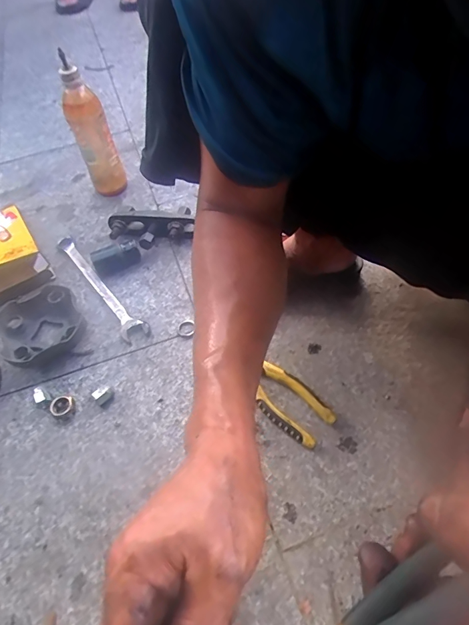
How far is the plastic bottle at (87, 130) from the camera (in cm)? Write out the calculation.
Opposite edges: (58, 49), (117, 195)
Actual size parallel to the image plane ≈ 27.4 cm
Apparent size = √((117 − 58)² + (195 − 49)²) = 157 px
Focal length ≈ 400 px
Depth = focal length × actual size ÷ apparent size = 400 × 27.4 ÷ 157 = 69.8 cm
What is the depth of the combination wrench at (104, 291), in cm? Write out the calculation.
Opposite edges: (60, 240), (147, 337)
Actual size parallel to the image plane ≈ 20.7 cm
Apparent size = √((147 − 60)² + (337 − 240)²) = 130 px
Depth = focal length × actual size ÷ apparent size = 400 × 20.7 ÷ 130 = 63.7 cm
